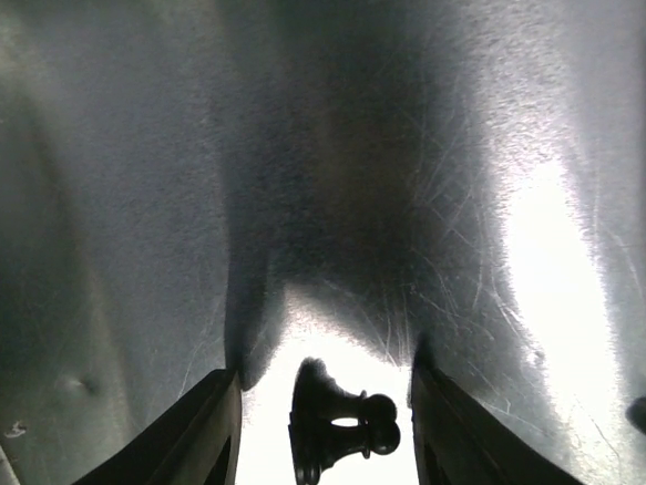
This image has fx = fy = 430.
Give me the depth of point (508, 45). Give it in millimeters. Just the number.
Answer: 76
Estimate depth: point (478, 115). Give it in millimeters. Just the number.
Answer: 80
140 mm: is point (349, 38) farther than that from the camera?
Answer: no
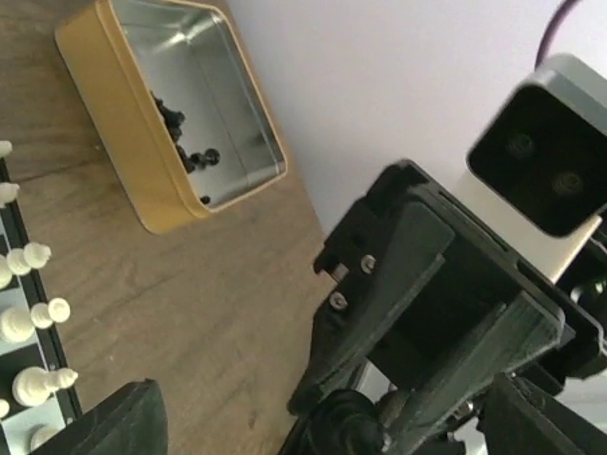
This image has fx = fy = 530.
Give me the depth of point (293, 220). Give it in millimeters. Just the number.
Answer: 664
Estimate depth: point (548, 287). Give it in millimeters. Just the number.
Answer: 184
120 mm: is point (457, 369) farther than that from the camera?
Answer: yes
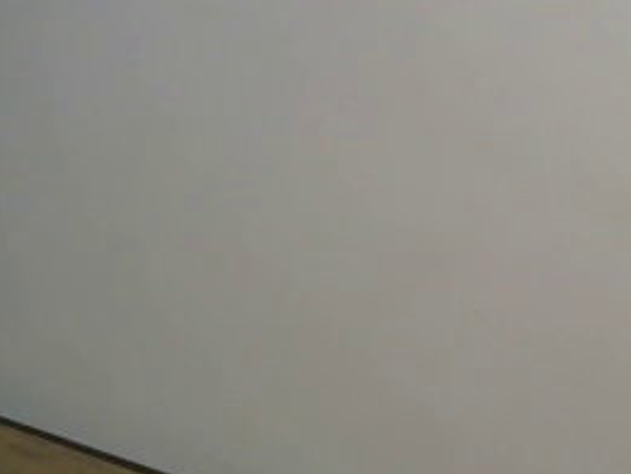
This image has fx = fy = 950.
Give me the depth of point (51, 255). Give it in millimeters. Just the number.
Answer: 639
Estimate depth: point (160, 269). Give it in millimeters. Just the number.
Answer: 632
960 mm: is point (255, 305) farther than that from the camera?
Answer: no
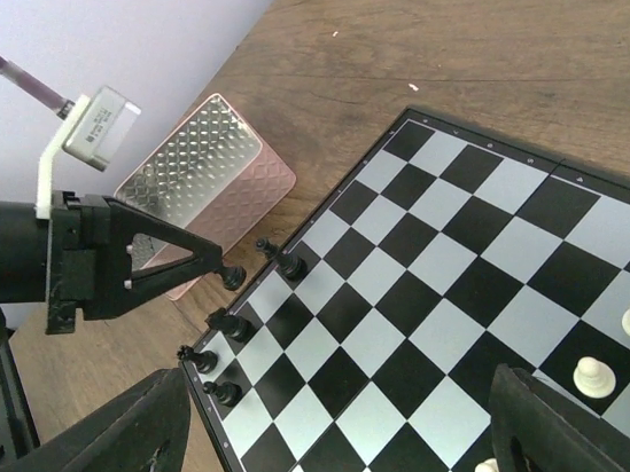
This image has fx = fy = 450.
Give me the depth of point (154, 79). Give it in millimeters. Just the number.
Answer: 687
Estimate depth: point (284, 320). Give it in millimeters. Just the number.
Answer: 317
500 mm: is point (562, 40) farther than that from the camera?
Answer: no
